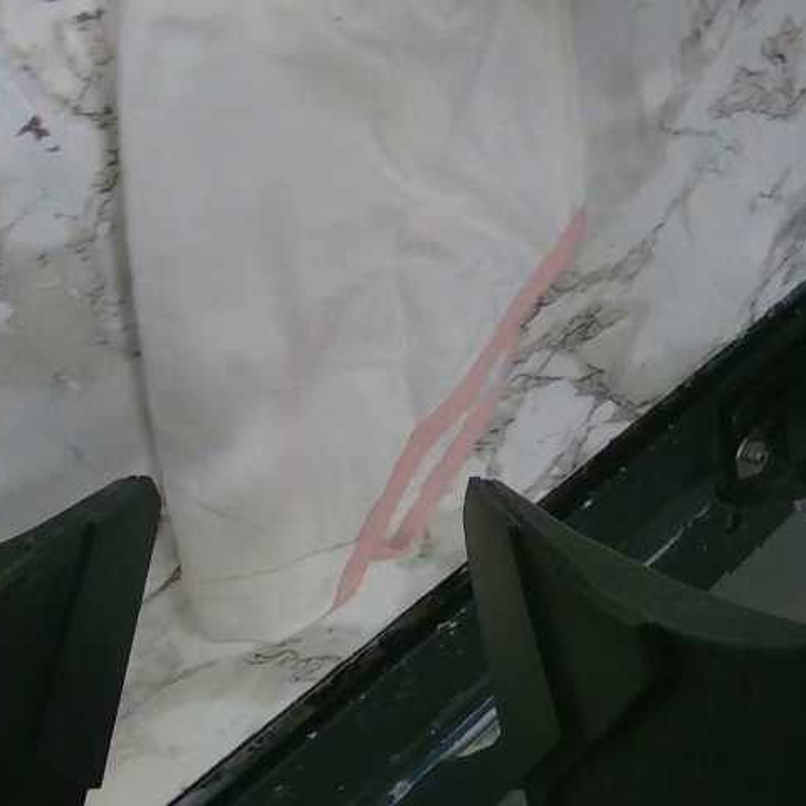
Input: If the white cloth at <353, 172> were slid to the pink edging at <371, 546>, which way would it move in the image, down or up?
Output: Down.
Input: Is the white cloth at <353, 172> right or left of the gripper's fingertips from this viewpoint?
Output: Right.
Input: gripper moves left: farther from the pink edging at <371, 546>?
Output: Yep.
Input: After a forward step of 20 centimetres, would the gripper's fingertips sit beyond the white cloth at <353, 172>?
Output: Yep.
